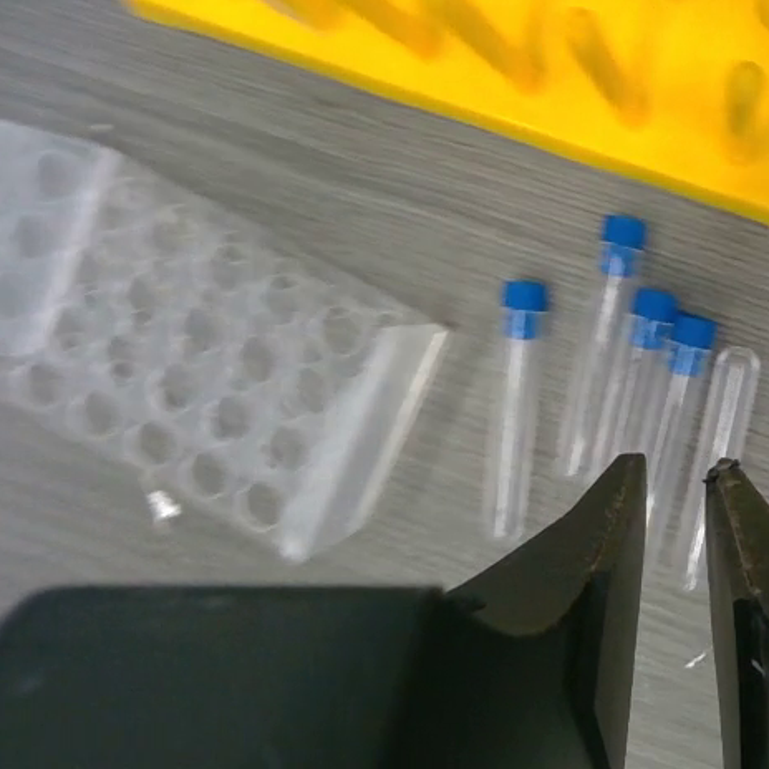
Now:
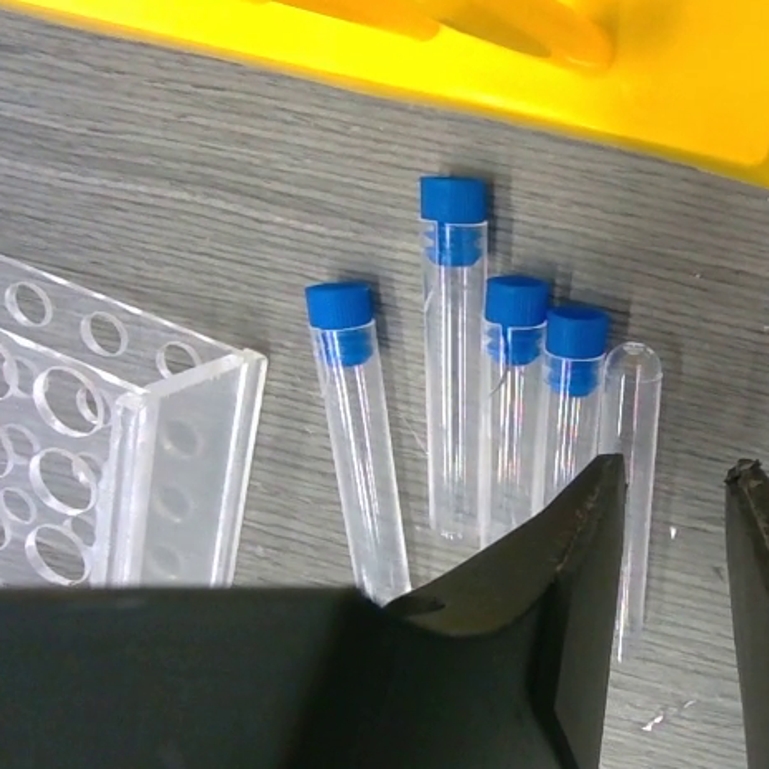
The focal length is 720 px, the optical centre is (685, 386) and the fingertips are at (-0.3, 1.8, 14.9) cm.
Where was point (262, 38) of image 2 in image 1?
[516, 117]
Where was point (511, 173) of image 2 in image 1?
[660, 222]
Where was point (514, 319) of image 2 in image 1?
[654, 316]
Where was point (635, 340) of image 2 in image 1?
[733, 345]
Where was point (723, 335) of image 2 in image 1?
out of view
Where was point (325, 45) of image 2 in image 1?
[565, 126]
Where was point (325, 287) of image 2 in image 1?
[515, 282]
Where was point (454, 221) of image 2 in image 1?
[624, 246]
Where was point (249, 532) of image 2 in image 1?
[397, 472]
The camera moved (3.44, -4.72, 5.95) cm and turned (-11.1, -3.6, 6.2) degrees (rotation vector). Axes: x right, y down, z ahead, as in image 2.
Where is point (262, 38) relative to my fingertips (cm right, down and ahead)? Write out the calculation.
In image 1: (516, 117)
Lens distortion: small
Corrected for the turn = (516, 117) rotated by (11.1, 3.6, -6.2) degrees = (511, -31)
Disparity in x = 511 - 262 = 249 px
Pixels from centre = 511 - 685 = -174 px
Depth = (focal length * move right - pixels from centre * move ahead) / disparity = (720 * 3.44 - (-174) * 5.95) / 249 = (2476.8 - (-1035.3)) / 249 = 3512.1 / 249 = 14.1 cm
Right of the camera = (x - centre x) * depth / focal length = (262 - 685) * 14.1 / 720 = -8.3 cm
Down from the camera = (y - centre y) * depth / focal length = (38 - 386) * 14.1 / 720 = -6.8 cm
Offset = (right, down, depth) - fingertips = (-8.3, -6.8, 14.1) - (-0.3, 1.8, 14.9) = (-8.0, -8.6, -0.8) cm
If I closed now, would that point be between the fingertips? no
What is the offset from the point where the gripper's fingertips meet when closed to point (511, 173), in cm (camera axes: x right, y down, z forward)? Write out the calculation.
In image 1: (660, 222)
Lens distortion: small
Corrected for the turn = (660, 222) rotated by (11.1, 3.6, -6.2) degrees = (679, 68)
Disparity in x = 679 - 511 = 168 px
Pixels from centre = 679 - 685 = -6 px
Depth = (focal length * move right - pixels from centre * move ahead) / disparity = (720 * 3.44 - (-6) * 5.95) / 168 = (2476.8 - (-35.7)) / 168 = 2512.5 / 168 = 15.0 cm
Right of the camera = (x - centre x) * depth / focal length = (511 - 685) * 15.0 / 720 = -3.6 cm
Down from the camera = (y - centre y) * depth / focal length = (173 - 386) * 15.0 / 720 = -4.4 cm
Offset = (right, down, depth) - fingertips = (-3.6, -4.4, 15.0) - (-0.3, 1.8, 14.9) = (-3.3, -6.2, 0.1) cm
If I closed now, would that point be between the fingertips? no
